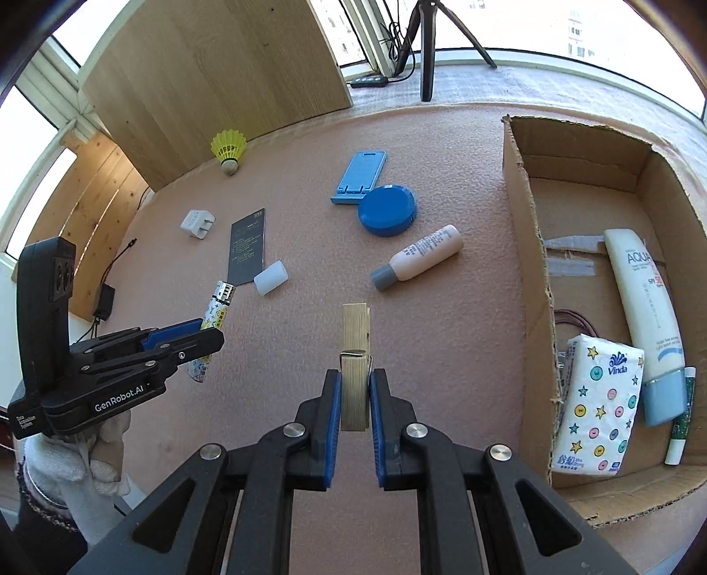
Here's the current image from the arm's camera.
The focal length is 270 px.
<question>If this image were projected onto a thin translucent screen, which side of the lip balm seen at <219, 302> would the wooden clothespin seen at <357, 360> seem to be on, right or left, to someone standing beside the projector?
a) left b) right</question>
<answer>b</answer>
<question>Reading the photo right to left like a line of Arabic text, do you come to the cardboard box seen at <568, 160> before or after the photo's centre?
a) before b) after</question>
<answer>a</answer>
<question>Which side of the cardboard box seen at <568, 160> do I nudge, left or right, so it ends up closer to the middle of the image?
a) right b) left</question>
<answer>a</answer>
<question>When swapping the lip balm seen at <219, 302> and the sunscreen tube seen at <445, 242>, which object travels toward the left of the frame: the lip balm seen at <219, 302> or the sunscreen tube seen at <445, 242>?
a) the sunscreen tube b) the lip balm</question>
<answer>a</answer>
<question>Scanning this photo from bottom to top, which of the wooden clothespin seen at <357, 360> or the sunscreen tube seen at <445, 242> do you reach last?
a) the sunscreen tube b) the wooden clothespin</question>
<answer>a</answer>
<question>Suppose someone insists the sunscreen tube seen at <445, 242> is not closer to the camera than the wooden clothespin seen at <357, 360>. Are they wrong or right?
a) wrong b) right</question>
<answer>b</answer>
